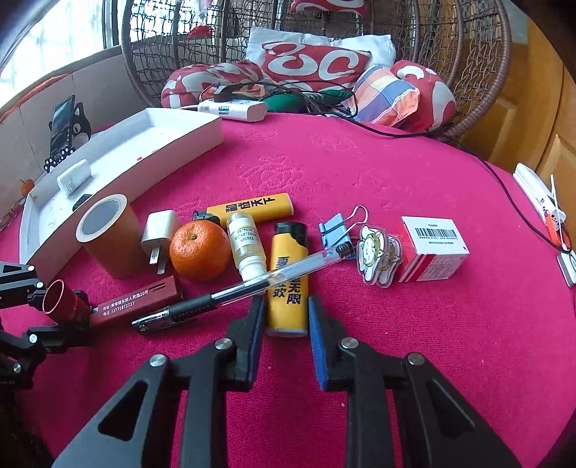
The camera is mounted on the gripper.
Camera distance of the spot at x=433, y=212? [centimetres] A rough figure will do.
Maybe 18 cm.

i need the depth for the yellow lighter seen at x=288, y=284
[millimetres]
Depth: 120 mm.

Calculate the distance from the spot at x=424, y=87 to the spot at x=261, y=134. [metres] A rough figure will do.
It's about 0.30 m.

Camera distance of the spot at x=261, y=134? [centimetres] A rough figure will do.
Estimated at 28 cm.

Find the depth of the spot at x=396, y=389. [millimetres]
The spot at x=396, y=389 sits about 61 mm away.

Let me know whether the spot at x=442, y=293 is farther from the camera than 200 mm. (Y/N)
N.

